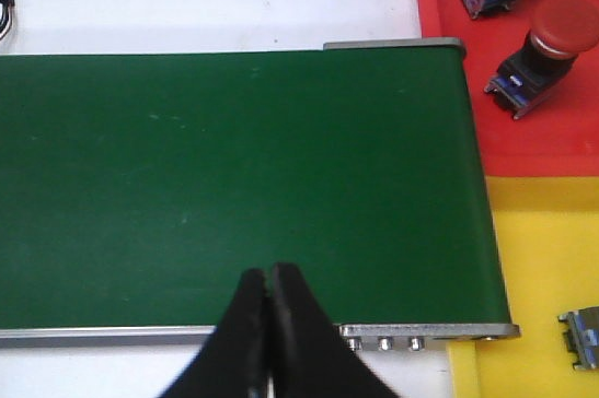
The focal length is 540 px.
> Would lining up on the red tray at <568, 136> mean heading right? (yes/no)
Yes.
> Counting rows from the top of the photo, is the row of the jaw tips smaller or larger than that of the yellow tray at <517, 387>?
Smaller.
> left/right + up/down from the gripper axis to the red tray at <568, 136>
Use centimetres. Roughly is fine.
19 right and 4 down
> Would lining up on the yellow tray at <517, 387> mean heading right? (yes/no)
Yes.
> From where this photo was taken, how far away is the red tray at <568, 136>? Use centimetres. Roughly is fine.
35
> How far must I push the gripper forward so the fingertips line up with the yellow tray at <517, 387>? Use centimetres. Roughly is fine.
13
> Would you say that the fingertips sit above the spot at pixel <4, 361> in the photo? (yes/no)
Yes.
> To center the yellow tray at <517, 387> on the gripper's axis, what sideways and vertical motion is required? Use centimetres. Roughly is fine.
13 right and 15 down
